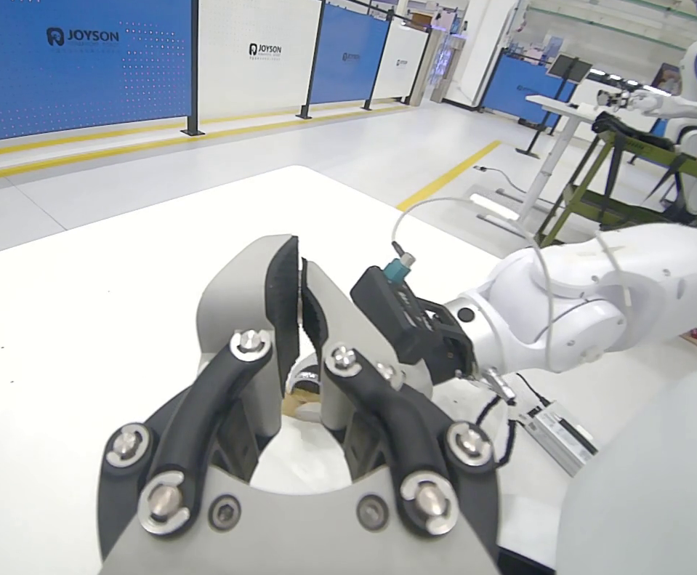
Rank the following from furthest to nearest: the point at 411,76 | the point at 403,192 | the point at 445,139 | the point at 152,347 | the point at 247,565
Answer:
the point at 411,76, the point at 445,139, the point at 403,192, the point at 152,347, the point at 247,565

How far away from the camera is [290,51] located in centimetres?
293.2

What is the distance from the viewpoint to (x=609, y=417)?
137.1 cm

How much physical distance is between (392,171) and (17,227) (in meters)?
2.489

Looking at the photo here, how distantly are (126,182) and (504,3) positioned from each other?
16.926 feet

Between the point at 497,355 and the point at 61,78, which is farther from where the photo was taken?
the point at 61,78

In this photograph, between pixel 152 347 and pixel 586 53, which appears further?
pixel 586 53

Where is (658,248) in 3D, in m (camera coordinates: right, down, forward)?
(0.251, -0.032, 0.292)

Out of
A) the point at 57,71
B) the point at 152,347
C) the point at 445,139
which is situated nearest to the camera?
the point at 152,347

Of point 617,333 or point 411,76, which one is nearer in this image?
point 617,333

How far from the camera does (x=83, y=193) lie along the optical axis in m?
1.524

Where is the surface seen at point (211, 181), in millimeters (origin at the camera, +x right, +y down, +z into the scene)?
(-809, -629, 1961)

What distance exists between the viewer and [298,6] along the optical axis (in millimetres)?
2732

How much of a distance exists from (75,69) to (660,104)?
311.8cm

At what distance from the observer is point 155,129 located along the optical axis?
89.34 inches

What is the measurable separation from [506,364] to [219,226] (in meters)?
0.459

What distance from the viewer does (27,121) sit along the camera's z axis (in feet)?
5.098

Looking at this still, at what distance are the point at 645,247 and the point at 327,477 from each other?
32.8 centimetres

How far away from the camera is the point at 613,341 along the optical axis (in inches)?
12.05

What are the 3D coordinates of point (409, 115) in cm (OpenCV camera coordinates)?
(81.5, -228.5, 457.0)

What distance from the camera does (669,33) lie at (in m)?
4.760

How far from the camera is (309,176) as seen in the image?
809 millimetres

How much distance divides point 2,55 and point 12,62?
5.1 cm
